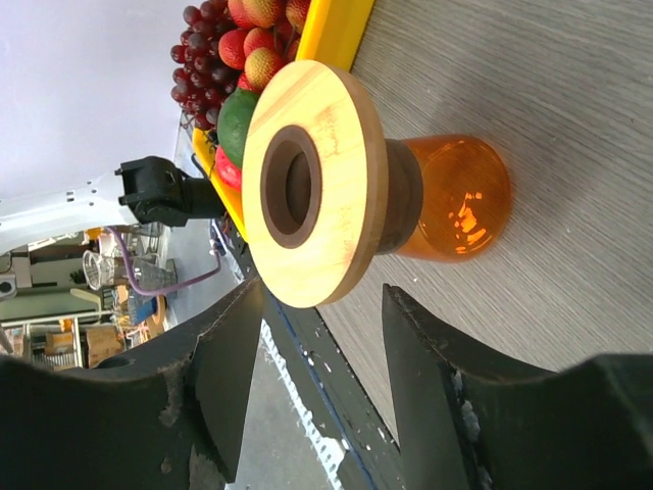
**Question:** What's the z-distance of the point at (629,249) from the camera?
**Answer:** Looks like 20.2 cm.

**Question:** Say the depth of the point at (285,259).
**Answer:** Around 20.7 cm.

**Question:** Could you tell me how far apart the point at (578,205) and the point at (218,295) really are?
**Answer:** About 58.1 cm, straight-line.

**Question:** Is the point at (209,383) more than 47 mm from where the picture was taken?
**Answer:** yep

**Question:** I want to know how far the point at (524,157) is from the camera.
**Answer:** 24.4 cm.

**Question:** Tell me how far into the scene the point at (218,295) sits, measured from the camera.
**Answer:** It's about 68.8 cm away.

